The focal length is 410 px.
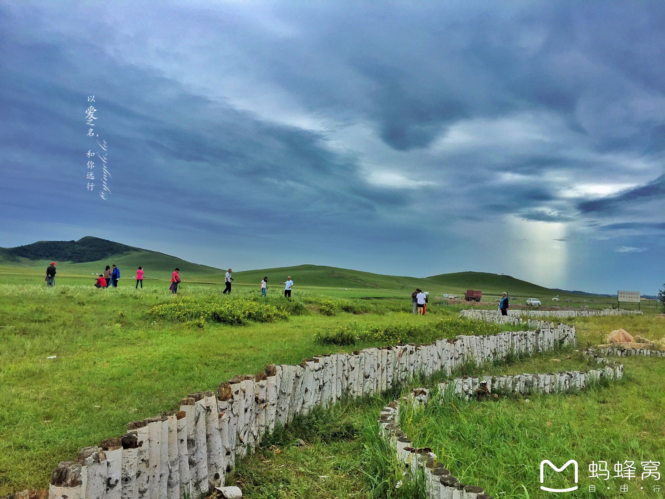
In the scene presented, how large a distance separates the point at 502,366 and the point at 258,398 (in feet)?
29.2

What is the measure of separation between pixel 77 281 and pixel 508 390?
4307 centimetres

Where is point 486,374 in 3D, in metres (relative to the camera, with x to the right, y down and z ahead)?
(4.04, 3.29, 10.83)

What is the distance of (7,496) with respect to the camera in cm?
332

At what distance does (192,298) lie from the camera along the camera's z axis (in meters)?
21.5

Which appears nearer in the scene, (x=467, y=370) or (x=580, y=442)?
(x=580, y=442)

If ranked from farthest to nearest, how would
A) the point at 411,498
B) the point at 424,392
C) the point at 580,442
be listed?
the point at 424,392 > the point at 580,442 > the point at 411,498

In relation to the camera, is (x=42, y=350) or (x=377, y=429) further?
(x=42, y=350)

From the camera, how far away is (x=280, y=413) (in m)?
6.56

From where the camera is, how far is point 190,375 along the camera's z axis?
9711mm

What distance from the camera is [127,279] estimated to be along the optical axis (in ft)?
185

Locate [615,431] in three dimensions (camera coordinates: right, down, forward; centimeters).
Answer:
(438, 281, 636)

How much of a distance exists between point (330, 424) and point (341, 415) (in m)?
0.49

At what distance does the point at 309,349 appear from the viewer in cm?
1270

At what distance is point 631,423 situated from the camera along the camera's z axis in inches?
277

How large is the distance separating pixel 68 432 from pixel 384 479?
509 centimetres

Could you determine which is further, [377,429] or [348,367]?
[348,367]

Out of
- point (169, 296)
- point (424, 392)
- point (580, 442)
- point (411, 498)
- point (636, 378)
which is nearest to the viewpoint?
point (411, 498)

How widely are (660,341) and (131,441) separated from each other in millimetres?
19125

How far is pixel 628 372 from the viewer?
11.0 meters

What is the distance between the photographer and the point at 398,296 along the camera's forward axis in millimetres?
65312

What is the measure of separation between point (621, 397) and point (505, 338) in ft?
15.1

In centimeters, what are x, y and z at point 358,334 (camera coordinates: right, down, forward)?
(92, 302, 1468)
